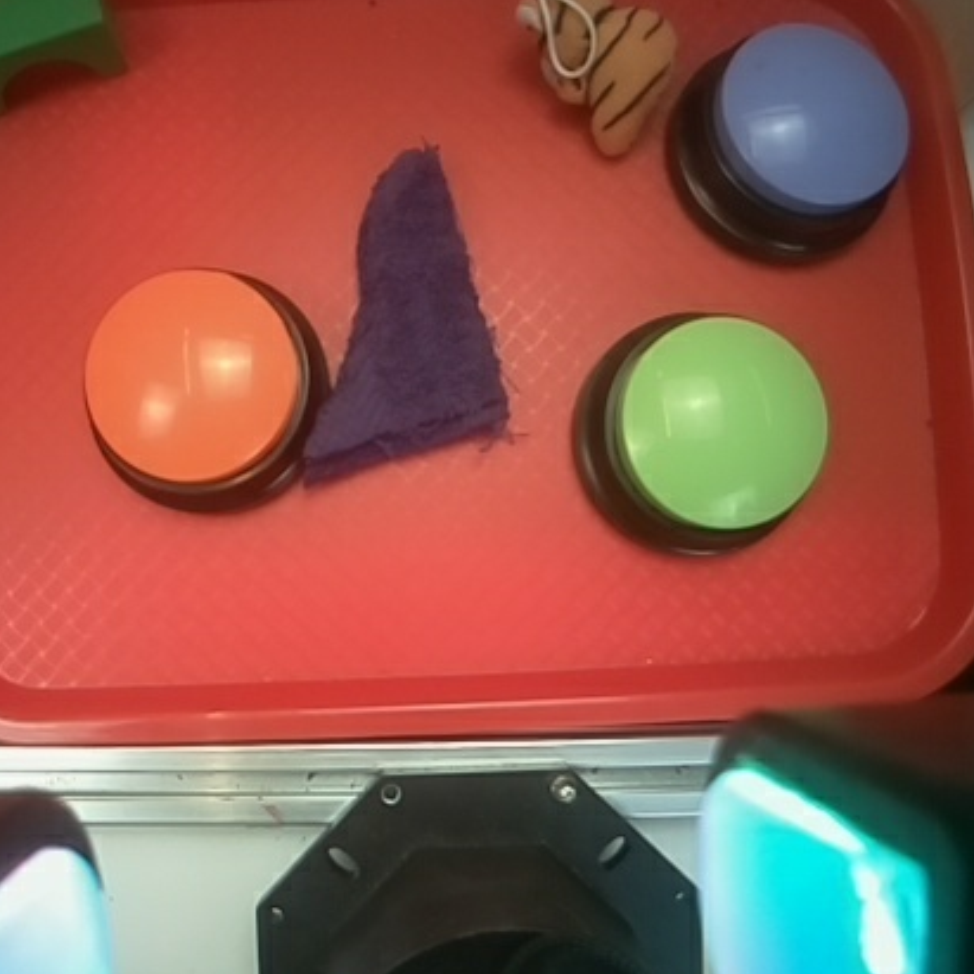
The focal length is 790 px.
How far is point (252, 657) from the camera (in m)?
0.290
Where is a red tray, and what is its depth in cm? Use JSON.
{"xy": [399, 669], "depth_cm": 29.1}
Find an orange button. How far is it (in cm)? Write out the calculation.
Pixel: (195, 385)
Edge pixels: (160, 500), (238, 274)
Span in pixels = sqrt((238 - 160)^2 + (500 - 274)^2) = 239 px
True span: about 8.3 cm
Distance = focal length * true span / span in pixels = 790 * 8.3 / 239 = 27.4 cm
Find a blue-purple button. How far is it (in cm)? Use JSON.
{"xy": [792, 129], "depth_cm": 25.8}
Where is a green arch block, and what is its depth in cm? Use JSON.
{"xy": [29, 34], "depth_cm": 27.3}
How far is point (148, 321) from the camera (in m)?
0.262
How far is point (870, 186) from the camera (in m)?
0.261
